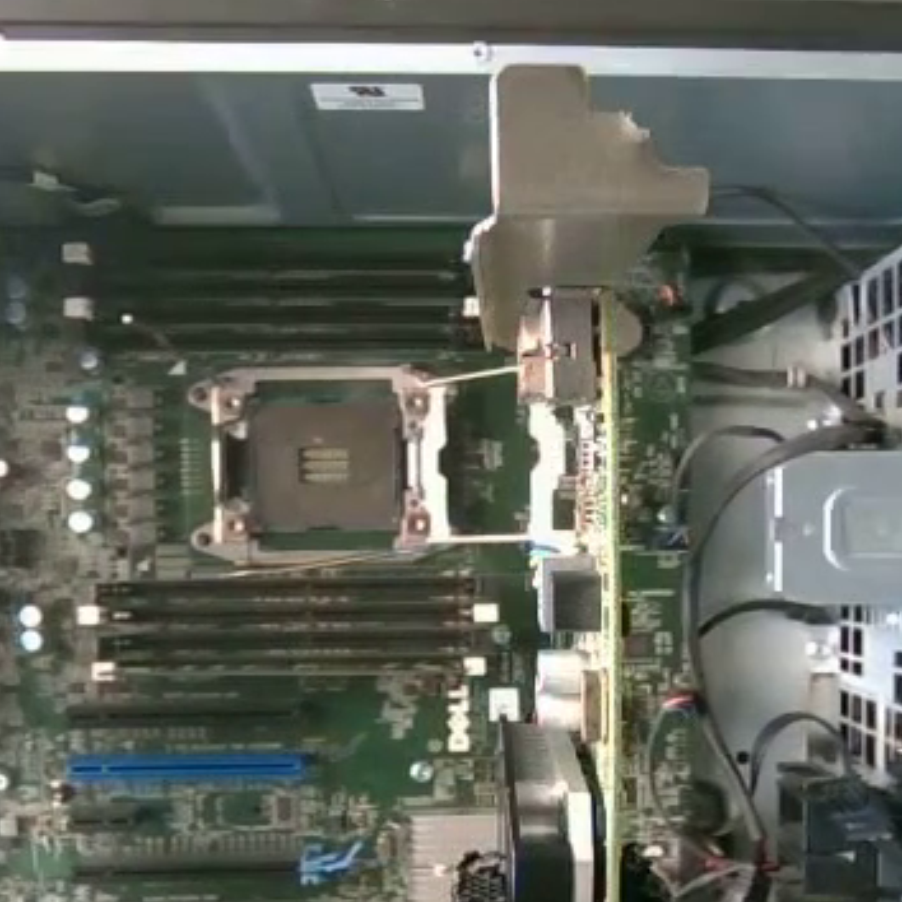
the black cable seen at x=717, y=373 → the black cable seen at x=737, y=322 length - 0.9 in
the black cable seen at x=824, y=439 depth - 12.8 in
